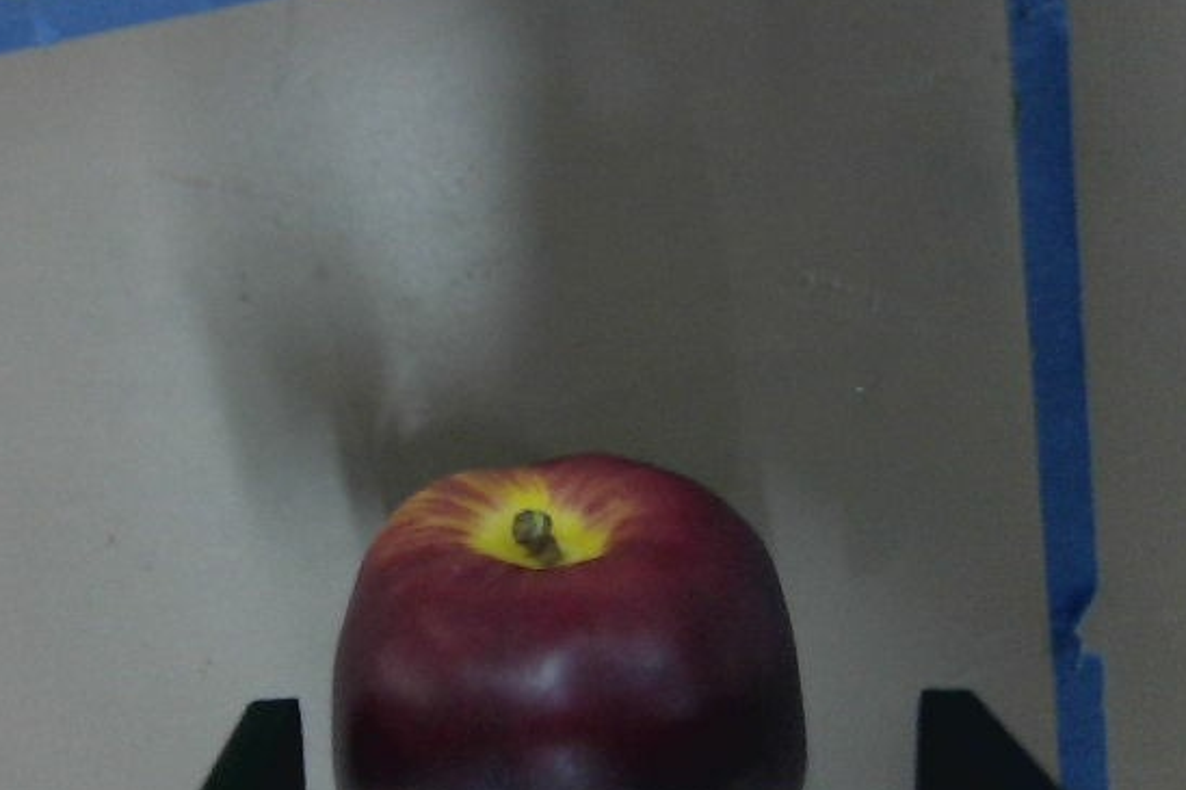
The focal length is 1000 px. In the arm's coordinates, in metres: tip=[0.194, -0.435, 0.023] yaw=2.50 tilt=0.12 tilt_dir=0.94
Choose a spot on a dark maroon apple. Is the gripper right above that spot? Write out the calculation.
Dark maroon apple: at (570, 698)
Going straight down, the gripper lands at: (603, 716)
Error right in the picture ≈ -0.005 m
Error up in the picture ≈ 0.017 m
Picture right, in the arm's axes = (cos(yaw), sin(yaw)) = (cos(2.50), sin(2.50)) = (-0.801, 0.598)
Picture up, in the arm's axes = (-sin(yaw), cos(yaw)) = (-0.598, -0.801)
Move = error right × picture right + error up × picture up = -0.005 × (-0.801, 0.598) + 0.017 × (-0.598, -0.801) = (-0.006, -0.017) m
Target = tip + move = (0.194, -0.435) + (-0.006, -0.017) = (0.188, -0.452) m
Length of the move = √((-0.006)² + (-0.017)²) = 0.018 m
Lined up (within 0.02 m)? 0.018 < 0.02, so yes
